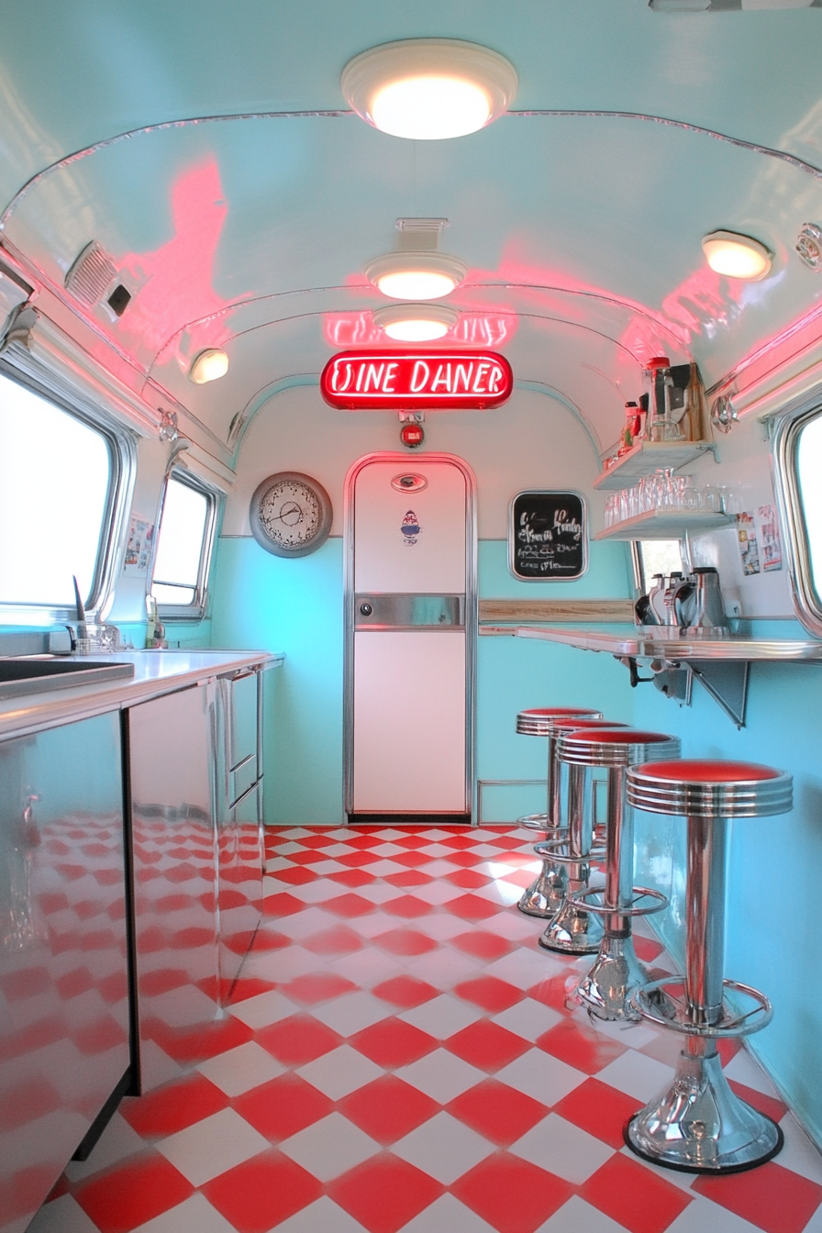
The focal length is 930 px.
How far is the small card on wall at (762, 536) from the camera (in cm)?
321.7
